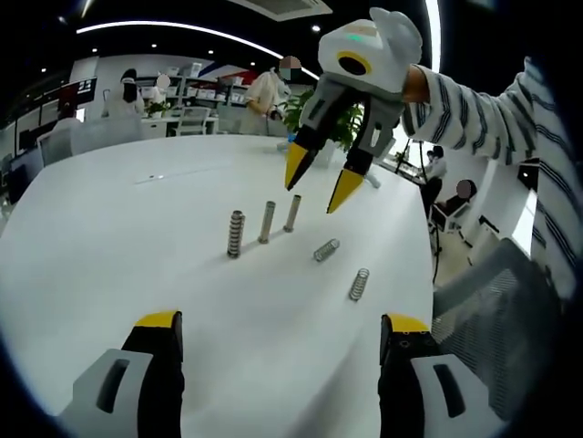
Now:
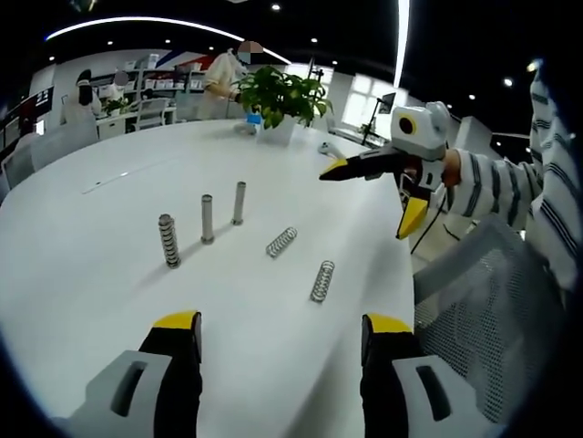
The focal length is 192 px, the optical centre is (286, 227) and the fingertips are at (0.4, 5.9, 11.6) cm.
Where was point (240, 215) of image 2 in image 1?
[292, 224]
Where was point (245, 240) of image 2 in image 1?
[294, 245]
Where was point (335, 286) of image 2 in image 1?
[368, 290]
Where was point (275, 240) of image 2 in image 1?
[321, 248]
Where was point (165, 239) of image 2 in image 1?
[233, 231]
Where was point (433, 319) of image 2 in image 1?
[448, 333]
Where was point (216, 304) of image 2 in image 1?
[263, 296]
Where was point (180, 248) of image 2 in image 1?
[242, 243]
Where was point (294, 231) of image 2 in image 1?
[337, 242]
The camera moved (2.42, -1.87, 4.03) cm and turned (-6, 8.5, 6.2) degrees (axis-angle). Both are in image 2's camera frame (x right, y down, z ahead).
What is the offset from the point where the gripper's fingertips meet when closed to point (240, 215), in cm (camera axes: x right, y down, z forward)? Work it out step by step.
In image 1: (292, 224)
Lens distortion: small
With the camera's turn undone = (292, 224) rotated by (6, -8.5, -6.2) degrees = (262, 205)
Shift in x = 262 − 240 = 22 px
Pixels from centre = 262 − 286 = -24 px
Depth = (focal length × move right − pixels from centre × move ahead) ÷ shift = (192 × 2.42 − (-24) × 4.03) ÷ 22 = (464.64 − (-96.72)) ÷ 22 = 561.36 ÷ 22 = 25.5 cm
Right of the camera ≈ -6.3 cm
Down from the camera ≈ -1.5 cm
From the fingertips = (right, down, depth) − fingertips = (-6.3, -1.5, 25.5) − (0.4, 5.9, 11.6) = (-6.7, -7.4, 13.9) cm
If I closed now, would that point be between the fingertips? no
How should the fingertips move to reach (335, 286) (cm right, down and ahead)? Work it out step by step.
In image 1: (368, 290)
Lens distortion: too large to triangulate
Depth ≈ 20.4 cm
Right of the camera ≈ 5.5 cm
Down from the camera ≈ 6.7 cm
From the fingertips = (right, down, depth) − fingertips = (5.5, 6.7, 20.4) − (0.4, 5.9, 11.6) = (5.1, 0.8, 8.8) cm
If I closed now, would that point be between the fingertips? no
